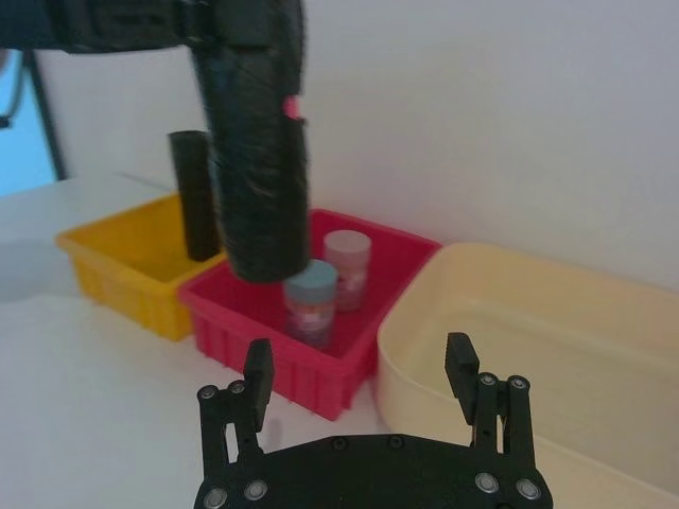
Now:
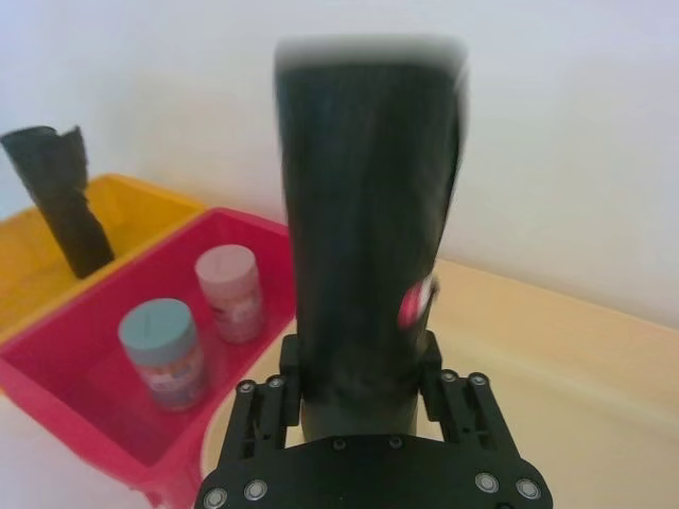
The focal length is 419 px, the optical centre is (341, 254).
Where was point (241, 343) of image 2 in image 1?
[348, 311]
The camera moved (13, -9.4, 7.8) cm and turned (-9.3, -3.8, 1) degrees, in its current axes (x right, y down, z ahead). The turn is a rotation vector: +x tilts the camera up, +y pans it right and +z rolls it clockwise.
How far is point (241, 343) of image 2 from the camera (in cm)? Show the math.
Same point in image 1: (348, 311)
Lens distortion: small
Without the rotation = (348, 311) rotated by (9.3, 3.8, -1) degrees = (376, 242)
Parallax in x = 376 - 241 = 135 px
Pixels from centre = 376 - 341 = 35 px
Depth = (focal length * move right - pixels from centre * move ahead) / parallax = (419 * 13 - 35 * 7.8) / 135 = (5447 - 273) / 135 = 5174 / 135 = 38.3 cm
